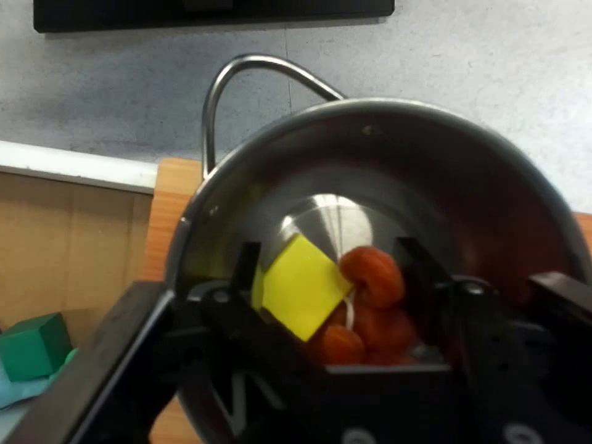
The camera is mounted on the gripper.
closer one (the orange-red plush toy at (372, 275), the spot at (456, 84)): the orange-red plush toy at (372, 275)
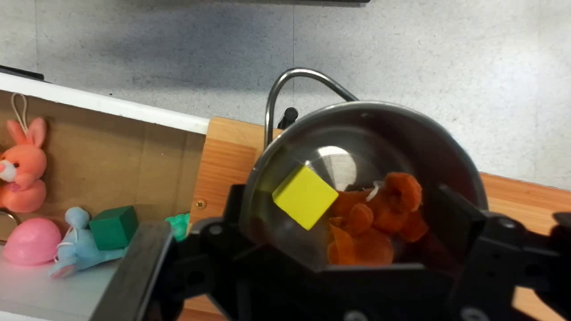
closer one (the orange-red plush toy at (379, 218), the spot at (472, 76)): the orange-red plush toy at (379, 218)
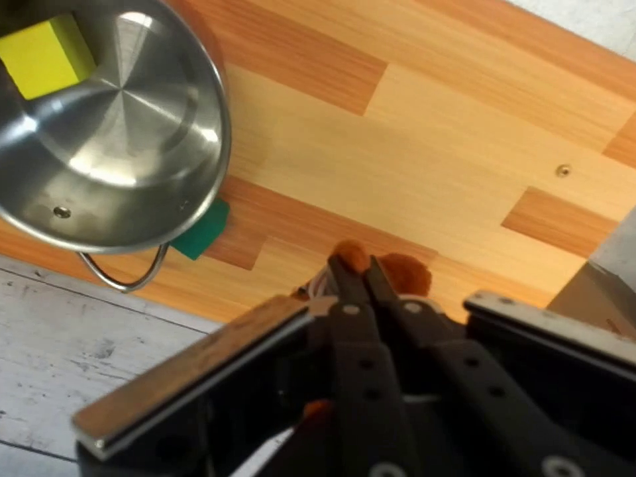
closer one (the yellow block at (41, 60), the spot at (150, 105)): the yellow block at (41, 60)
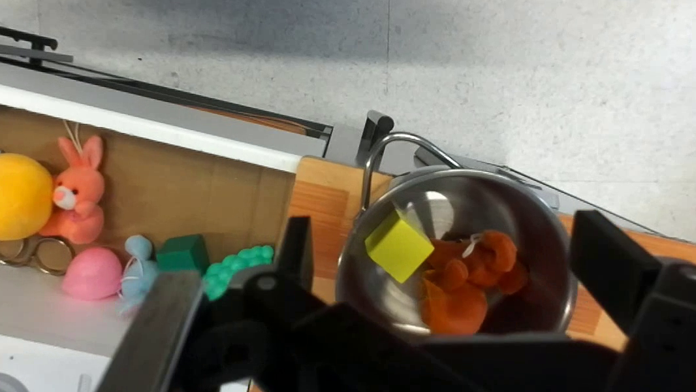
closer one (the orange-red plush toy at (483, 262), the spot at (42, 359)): the orange-red plush toy at (483, 262)
